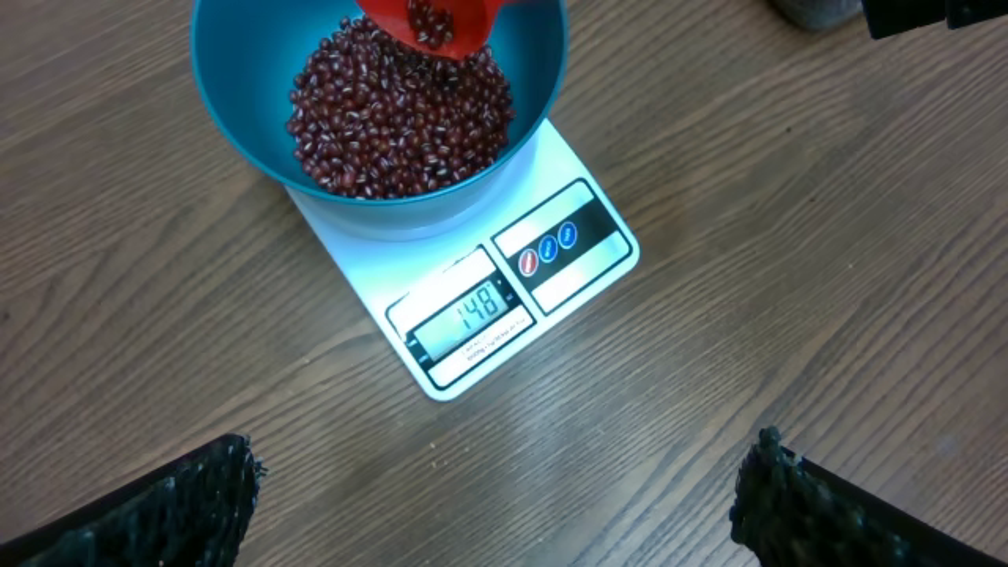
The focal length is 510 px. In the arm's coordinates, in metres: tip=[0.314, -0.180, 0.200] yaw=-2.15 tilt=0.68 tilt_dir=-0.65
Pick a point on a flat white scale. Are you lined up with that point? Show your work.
Flat white scale: pixel (586, 252)
Where the gripper would land if lowered vertically: (483, 421)
Gap right in the image ≈ 0.059 m
Gap up in the image ≈ 0.097 m
Image right, in the arm's axes = (cos(yaw), sin(yaw)) = (cos(-2.15), sin(-2.15)) = (-0.547, -0.837)
Image up, in the arm's axes = (-sin(yaw), cos(yaw)) = (0.837, -0.547)
Move = gap right × image right + gap up × image up = 0.059 × (-0.547, -0.837) + 0.097 × (0.837, -0.547) = (0.049, -0.102) m
Target = tip + move = (0.314, -0.180) + (0.049, -0.102) = (0.363, -0.282) m
Length of the move = √(0.049² + (-0.102)²) = 0.113 m
Lined up (within 0.02 m)? 0.113 ≥ 0.02, so no
